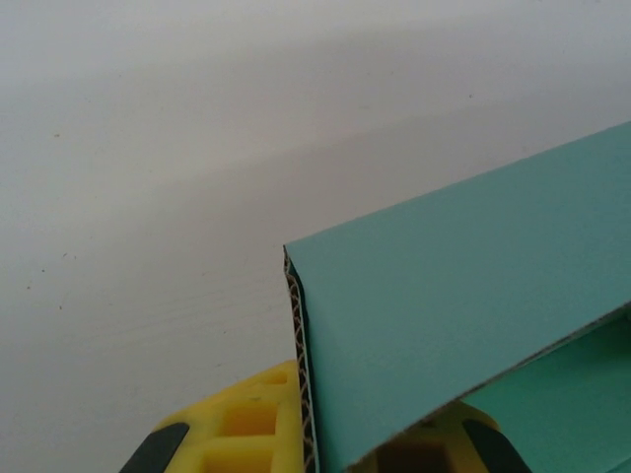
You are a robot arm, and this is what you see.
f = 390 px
Estimate the distance between the camera and the paper box @ column 463, row 305. No need to be exact.
=> about 7 cm
Are the camera and point column 238, row 262 less than 10 cm apart?
=> no
Which one's nearer, point column 53, row 433 or point column 383, row 94?
=> point column 53, row 433
